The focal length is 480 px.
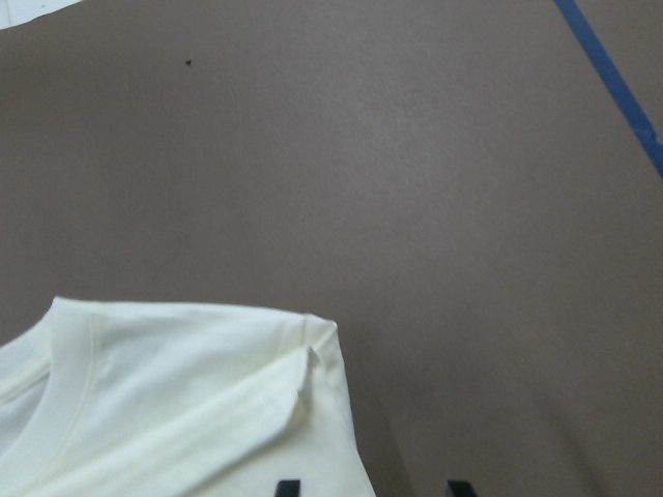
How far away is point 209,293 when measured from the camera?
0.832 feet

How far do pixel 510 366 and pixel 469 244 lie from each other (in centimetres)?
6.1

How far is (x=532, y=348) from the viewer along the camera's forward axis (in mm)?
224

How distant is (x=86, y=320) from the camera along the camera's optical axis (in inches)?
10.19

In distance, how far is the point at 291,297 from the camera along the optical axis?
0.25m

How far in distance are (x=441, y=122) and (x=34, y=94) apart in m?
0.26

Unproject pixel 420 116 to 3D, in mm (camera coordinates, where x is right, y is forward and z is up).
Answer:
(48, 265, 72)

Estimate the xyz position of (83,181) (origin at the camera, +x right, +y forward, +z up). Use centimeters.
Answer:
(-14.8, 28.5, 3.9)

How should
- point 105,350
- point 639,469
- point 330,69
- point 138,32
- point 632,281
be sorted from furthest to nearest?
point 138,32, point 330,69, point 105,350, point 632,281, point 639,469

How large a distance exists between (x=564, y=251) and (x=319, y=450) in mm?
151

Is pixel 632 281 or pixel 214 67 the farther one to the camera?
pixel 214 67

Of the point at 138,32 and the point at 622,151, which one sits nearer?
the point at 622,151

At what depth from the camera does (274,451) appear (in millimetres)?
224

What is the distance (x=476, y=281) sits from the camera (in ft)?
0.78

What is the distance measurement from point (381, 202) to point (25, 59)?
260 millimetres

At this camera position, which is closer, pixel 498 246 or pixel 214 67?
pixel 498 246

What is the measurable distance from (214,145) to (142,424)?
15.5 centimetres

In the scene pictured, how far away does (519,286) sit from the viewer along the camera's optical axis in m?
0.23

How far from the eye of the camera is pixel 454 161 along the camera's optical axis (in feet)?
0.84

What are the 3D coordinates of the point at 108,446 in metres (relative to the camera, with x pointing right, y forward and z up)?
(-0.112, 0.238, -0.100)

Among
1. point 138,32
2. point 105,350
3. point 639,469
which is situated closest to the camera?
point 639,469

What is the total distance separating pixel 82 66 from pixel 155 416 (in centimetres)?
22.6

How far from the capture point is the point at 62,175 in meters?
0.29
